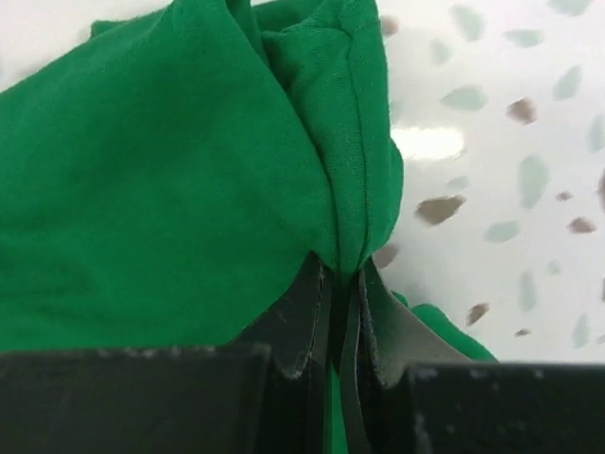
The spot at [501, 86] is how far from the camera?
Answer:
I'd estimate 19.3 centimeters.
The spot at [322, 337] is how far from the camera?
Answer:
I'd estimate 8.6 centimeters.
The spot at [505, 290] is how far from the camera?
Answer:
I'd estimate 20.7 centimeters.
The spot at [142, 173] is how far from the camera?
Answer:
I'd estimate 16.3 centimeters.
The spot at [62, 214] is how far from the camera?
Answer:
I'd estimate 17.4 centimeters.
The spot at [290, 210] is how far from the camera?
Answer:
I'd estimate 13.9 centimeters.
